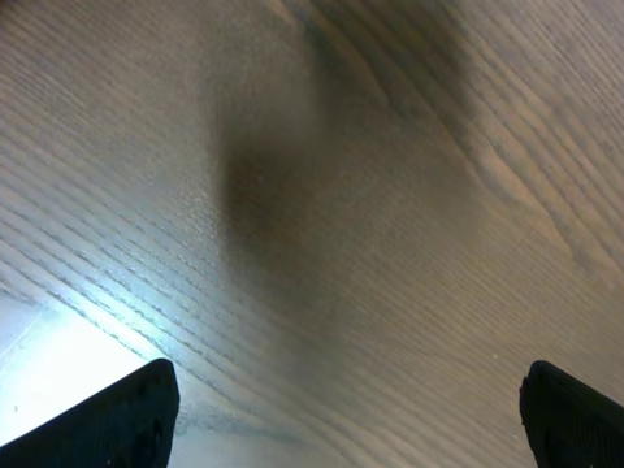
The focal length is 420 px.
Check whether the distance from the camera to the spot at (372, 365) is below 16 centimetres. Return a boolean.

False

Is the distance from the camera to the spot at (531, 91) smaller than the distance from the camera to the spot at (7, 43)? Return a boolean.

False

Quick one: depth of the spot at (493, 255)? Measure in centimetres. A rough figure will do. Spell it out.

Twenty-five centimetres

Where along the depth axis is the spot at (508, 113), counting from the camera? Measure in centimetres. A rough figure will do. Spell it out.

Twenty-five centimetres

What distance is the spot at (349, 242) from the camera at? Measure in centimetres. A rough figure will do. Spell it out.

Twenty-three centimetres

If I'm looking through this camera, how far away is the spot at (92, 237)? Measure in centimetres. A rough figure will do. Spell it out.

Twenty-one centimetres

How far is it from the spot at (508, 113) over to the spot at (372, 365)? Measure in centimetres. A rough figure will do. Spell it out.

Seventeen centimetres

